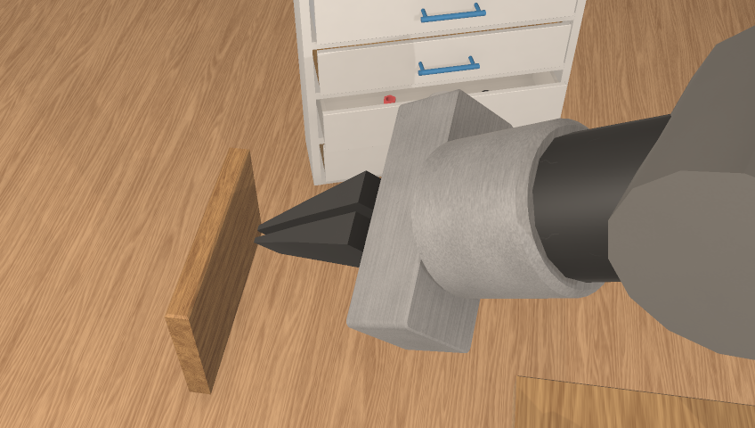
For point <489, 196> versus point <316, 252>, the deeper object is point <316, 252>.
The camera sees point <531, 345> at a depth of 1.59 metres.
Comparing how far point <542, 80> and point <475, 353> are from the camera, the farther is point <542, 80>.
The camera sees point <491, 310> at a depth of 1.65 metres.
